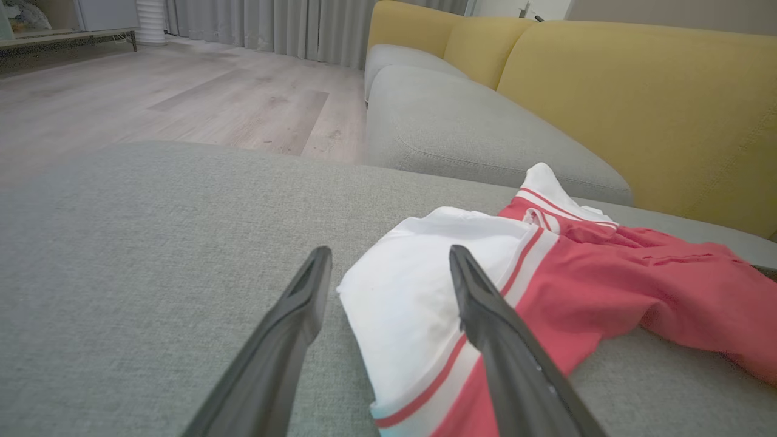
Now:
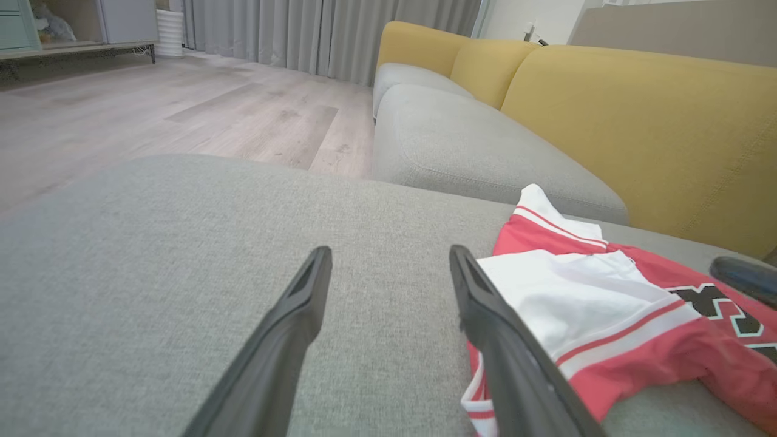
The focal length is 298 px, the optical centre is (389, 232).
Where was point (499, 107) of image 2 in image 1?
[495, 86]
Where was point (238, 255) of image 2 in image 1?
[208, 253]
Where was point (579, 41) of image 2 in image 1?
[577, 16]
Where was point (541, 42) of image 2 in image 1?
[537, 18]
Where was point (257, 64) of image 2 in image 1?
[243, 49]
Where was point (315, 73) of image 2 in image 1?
[304, 57]
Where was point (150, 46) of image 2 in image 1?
[131, 33]
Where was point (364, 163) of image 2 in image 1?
[357, 149]
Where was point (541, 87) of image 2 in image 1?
[539, 64]
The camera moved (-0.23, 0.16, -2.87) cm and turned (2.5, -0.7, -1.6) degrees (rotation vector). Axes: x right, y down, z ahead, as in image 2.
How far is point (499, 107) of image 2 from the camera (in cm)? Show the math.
Same point in image 1: (495, 86)
Lens distortion: small
Without the rotation = (495, 86) rotated by (-2.5, 0.7, 1.6) degrees = (501, 104)
Disparity in y = 104 − 107 = -3 px, too small to triangulate
Depth ≈ 153.9 cm
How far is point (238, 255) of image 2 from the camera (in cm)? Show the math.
Same point in image 1: (208, 253)
Lens distortion: small
Without the rotation = (208, 253) rotated by (-2.5, 0.7, 1.6) degrees = (212, 261)
Disparity in x = 212 − 238 = -26 px
Pixels from centre = 212 − 389 = -177 px
Depth = (focal length × move right − pixels from centre × move ahead) / disparity = (298 × (-0.23) − (-177) × (-2.87)) / (-26) = (-68.54 − 507.99) / (-26) = -576.53 / (-26) = 22.2 cm
